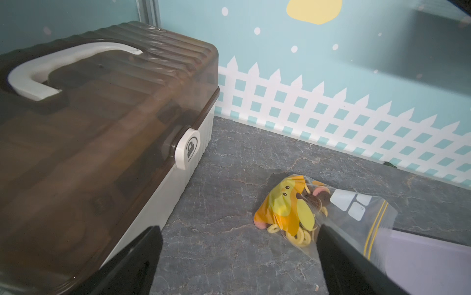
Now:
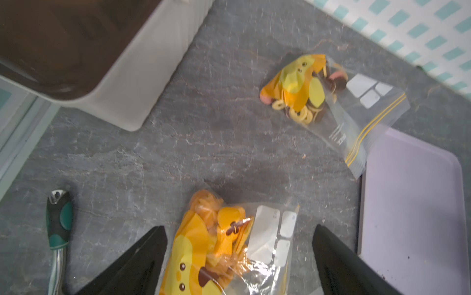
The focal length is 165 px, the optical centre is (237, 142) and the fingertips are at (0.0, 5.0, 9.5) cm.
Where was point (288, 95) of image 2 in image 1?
[280, 218]
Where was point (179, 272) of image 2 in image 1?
out of view
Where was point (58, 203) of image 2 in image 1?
out of view
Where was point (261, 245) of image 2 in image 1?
out of view
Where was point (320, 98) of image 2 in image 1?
[310, 220]
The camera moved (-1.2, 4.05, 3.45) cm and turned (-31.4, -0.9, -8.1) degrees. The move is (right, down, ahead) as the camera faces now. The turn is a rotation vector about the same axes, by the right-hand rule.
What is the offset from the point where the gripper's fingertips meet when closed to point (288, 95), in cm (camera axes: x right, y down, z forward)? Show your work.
Match in image 1: (280, 218)
Lens distortion: small, but non-square pixels can throw off triangulation
Estimated depth: about 27.6 cm
Right of the camera: about 8.5 cm
Down from the camera: about -7.5 cm
From the fingertips = (right, down, depth) - fingertips = (8.5, -7.5, 27.6) - (0.0, 5.0, 9.5) = (8.5, -12.5, 18.1) cm
Would closing now pinch that exact spot? no
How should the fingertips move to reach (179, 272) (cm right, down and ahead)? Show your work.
Match in image 1: out of view, so can't triangulate
Estimated depth: about 19.0 cm
Right of the camera: about -6.8 cm
Down from the camera: about 14.0 cm
From the fingertips = (right, down, depth) - fingertips = (-6.8, 14.0, 19.0) - (0.0, 5.0, 9.5) = (-6.8, 9.0, 9.5) cm
Would closing now pinch that exact spot? no
